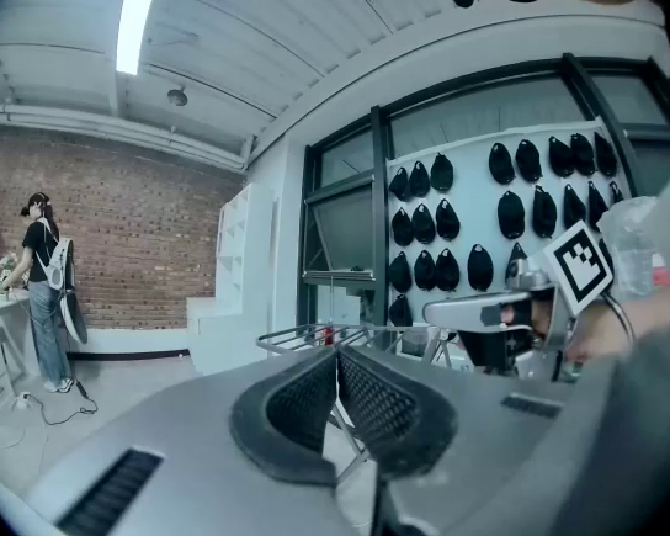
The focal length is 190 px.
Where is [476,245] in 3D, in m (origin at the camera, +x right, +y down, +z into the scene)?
(0.827, -0.117, 0.932)

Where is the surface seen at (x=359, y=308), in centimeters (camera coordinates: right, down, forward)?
(21.8, 37.2, 167.2)

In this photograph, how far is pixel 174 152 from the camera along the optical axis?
1603mm

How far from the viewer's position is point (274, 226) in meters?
1.735

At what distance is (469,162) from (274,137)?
2020mm

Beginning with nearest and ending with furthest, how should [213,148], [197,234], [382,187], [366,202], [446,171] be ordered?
[446,171], [382,187], [366,202], [213,148], [197,234]

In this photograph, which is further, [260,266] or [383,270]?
[260,266]

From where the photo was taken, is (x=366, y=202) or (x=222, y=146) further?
(x=222, y=146)

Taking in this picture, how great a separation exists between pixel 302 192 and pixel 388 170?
38.24 inches

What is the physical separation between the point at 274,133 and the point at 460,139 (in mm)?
1930

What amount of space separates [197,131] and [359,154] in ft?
7.091

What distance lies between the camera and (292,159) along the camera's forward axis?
1.779 meters

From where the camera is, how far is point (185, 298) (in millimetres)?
1929

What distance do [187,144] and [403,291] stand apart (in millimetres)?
2660

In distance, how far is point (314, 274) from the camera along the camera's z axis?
1746 millimetres

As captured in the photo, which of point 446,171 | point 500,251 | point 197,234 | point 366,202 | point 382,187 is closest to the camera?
point 500,251

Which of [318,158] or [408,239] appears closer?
[408,239]

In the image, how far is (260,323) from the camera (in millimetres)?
1581

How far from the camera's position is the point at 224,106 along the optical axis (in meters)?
1.430

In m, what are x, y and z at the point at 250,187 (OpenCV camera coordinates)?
(-0.756, -0.706, 1.477)

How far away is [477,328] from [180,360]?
8.921 feet

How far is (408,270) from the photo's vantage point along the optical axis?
119.0cm

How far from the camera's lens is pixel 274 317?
1.676 metres
